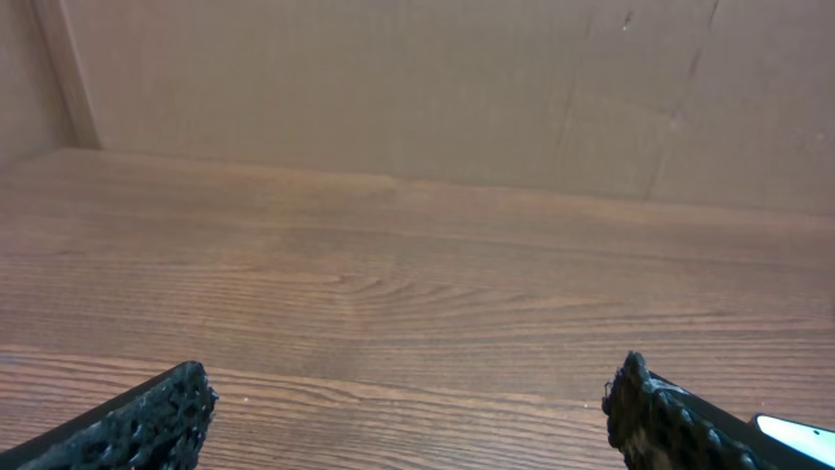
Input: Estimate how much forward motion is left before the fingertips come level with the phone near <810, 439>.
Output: The phone near <810, 439> is 0.119 meters ahead.
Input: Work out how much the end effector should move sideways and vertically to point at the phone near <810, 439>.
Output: Shift it 0.257 meters to the right and 0.169 meters down.
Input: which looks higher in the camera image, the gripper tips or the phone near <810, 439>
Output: In the camera image, the gripper tips appear higher than the phone near <810, 439>.
